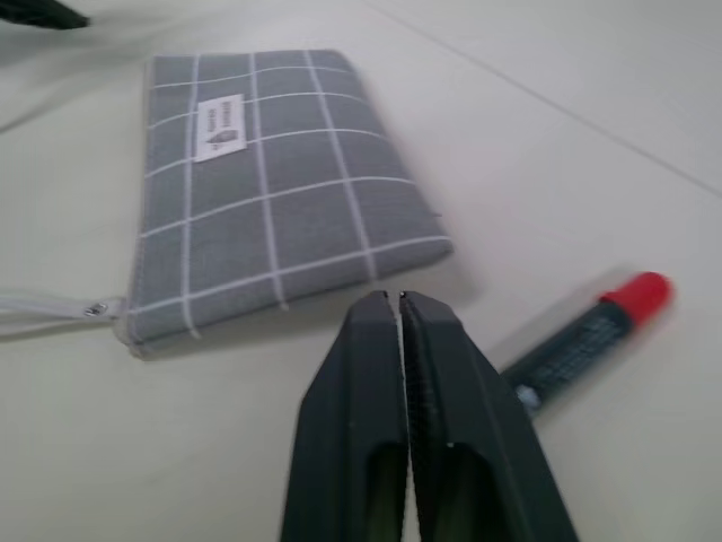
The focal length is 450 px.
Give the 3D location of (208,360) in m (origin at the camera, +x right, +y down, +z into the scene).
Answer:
(-0.054, 0.033, 0.162)

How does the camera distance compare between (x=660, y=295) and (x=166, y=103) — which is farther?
(x=166, y=103)

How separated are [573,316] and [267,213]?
13.0cm

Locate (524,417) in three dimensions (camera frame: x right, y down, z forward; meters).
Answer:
(0.024, 0.021, 0.063)

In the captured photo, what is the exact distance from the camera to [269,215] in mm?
186

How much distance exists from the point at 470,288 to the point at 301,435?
5.29 inches

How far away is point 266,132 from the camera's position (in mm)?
223

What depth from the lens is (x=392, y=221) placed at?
0.182 metres

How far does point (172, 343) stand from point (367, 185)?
10.2 centimetres

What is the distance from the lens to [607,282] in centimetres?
18.7

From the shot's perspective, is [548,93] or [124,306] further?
[548,93]

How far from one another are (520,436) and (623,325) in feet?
0.421

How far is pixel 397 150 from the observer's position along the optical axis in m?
0.245

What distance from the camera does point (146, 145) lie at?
0.229 metres

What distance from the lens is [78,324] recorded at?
0.171m

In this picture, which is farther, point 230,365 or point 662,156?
point 662,156

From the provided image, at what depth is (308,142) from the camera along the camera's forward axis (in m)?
0.215

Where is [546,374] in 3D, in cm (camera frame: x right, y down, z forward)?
(6.5, 3.5, 15.2)

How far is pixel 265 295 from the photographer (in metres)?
0.165

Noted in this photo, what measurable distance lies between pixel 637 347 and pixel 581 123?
0.517 ft

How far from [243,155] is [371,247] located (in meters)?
0.086
